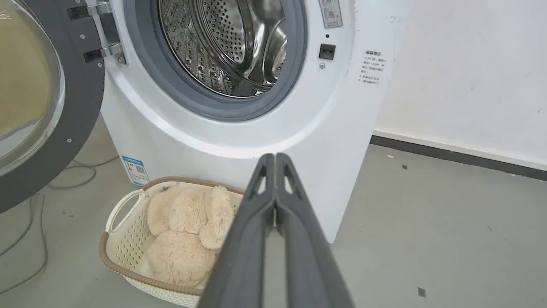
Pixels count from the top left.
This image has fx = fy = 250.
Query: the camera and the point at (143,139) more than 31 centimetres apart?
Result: yes
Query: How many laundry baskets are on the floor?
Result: There is one laundry basket on the floor.
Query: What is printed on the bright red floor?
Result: The floor is grey, not red.
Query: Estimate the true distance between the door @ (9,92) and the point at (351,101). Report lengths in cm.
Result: 54.4 centimetres
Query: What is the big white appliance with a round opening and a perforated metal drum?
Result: It is a front-loading washing machine.
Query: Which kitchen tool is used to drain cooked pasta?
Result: A colander.
